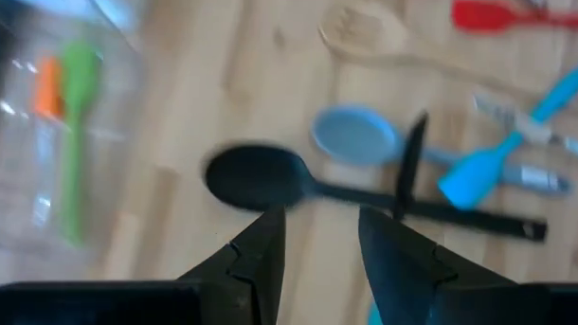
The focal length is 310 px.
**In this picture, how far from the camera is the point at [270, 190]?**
30.3 centimetres.

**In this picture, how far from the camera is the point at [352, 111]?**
31.1 centimetres.

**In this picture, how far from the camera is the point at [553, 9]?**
33.2 centimetres.

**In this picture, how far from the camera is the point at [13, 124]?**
32.7 centimetres.

